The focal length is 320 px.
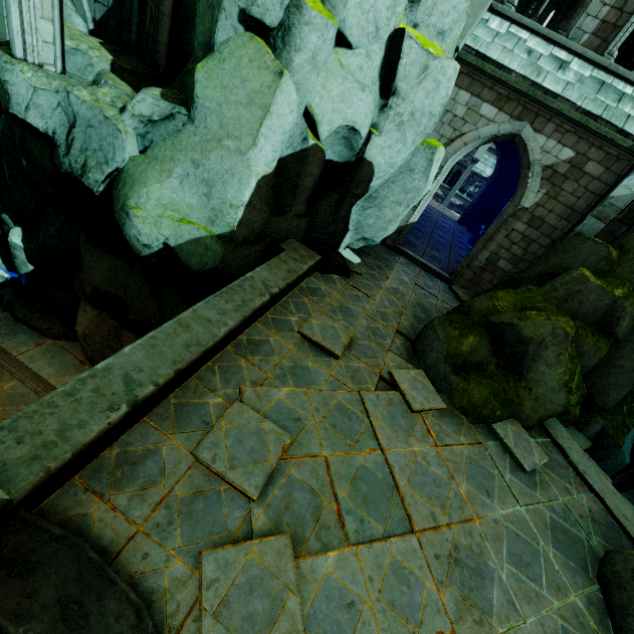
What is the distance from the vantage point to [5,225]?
40.4 ft

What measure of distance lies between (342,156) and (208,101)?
3.46 metres

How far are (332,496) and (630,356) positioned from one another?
9.42 m

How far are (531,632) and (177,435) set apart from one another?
539cm

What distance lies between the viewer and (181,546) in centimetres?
351

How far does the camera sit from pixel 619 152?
9.44 meters

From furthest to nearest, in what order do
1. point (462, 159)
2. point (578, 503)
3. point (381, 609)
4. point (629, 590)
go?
point (462, 159)
point (578, 503)
point (629, 590)
point (381, 609)

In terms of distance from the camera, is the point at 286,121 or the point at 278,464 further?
the point at 286,121

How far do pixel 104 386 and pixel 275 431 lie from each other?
2344 millimetres

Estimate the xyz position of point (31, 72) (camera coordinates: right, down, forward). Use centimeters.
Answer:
(-595, -509, 669)

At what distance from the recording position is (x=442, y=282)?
506 inches

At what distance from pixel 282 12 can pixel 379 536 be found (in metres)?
8.67

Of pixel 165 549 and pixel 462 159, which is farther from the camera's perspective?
pixel 462 159

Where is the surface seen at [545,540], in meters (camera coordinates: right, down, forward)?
(3.93, 3.85, 5.55)

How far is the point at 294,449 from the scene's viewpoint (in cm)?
484

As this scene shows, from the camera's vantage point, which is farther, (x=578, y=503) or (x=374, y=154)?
(x=374, y=154)

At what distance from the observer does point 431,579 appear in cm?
427

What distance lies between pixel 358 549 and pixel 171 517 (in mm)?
2368

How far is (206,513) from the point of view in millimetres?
3826

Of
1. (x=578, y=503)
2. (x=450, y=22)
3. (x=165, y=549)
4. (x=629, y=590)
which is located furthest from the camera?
(x=450, y=22)

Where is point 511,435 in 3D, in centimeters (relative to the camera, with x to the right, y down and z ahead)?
(422, 257, 698)

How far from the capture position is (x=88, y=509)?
11.2ft

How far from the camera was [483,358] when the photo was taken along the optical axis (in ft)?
25.1
